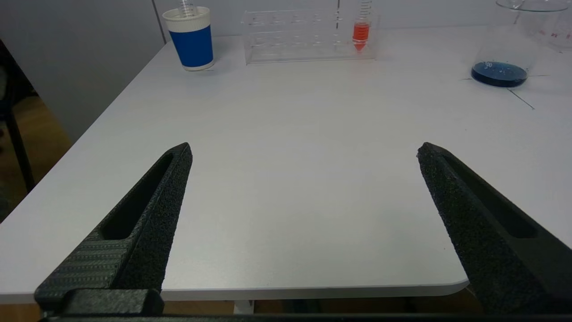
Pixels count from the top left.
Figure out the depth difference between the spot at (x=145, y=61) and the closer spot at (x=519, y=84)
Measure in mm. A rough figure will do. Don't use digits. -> three hundred forty-six millimetres
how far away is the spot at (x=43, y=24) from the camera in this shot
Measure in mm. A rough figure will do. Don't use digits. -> seven hundred ten millimetres
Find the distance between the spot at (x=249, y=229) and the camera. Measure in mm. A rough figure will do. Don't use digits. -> two hundred fifty-nine millimetres
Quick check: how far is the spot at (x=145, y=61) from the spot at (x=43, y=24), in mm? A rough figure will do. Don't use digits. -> two hundred forty-seven millimetres
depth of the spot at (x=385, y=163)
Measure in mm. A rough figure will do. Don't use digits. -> three hundred fifteen millimetres
